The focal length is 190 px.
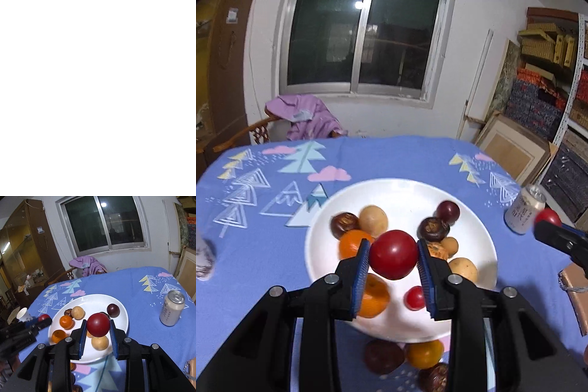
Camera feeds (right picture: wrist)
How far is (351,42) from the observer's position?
937 millimetres

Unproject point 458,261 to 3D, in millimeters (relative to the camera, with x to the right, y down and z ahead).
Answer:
(83, 81, 210)

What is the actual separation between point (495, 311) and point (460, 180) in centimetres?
38.9

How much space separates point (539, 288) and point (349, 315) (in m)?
0.333

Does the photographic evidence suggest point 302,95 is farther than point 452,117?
No

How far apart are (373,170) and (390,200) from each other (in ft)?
0.359

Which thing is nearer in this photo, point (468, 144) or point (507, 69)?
point (468, 144)

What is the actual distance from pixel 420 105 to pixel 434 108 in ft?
0.376

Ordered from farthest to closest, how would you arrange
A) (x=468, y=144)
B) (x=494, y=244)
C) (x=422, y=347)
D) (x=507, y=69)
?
(x=507, y=69) > (x=468, y=144) > (x=494, y=244) > (x=422, y=347)

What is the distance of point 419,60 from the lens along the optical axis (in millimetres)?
1114

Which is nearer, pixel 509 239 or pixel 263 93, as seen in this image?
pixel 509 239

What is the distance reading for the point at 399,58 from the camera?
3.555 feet

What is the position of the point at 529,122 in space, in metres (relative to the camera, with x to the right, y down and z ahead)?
(1.046, -0.567, 1.050)

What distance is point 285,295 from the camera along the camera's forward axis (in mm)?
63

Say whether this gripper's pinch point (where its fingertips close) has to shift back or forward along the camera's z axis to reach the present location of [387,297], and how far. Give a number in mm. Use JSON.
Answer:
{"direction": "forward", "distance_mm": 32}

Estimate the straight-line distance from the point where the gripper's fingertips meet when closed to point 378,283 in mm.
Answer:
61

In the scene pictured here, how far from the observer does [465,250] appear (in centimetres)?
26.0

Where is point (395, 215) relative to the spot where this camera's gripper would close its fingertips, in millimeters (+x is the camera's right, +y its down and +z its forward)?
(5, -5, 166)

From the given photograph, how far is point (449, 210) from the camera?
0.278 metres

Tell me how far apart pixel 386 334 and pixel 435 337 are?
0.154ft

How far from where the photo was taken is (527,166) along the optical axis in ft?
3.154

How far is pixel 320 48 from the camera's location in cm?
92.1

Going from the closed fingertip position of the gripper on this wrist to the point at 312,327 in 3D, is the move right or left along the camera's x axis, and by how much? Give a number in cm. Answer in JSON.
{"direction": "left", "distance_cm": 2.8}

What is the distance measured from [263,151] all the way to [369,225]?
14.89 inches

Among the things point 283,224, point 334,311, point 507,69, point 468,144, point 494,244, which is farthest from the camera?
point 507,69

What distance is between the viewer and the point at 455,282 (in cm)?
7.4

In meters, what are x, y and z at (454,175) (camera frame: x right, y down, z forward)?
(0.152, -0.051, 0.434)
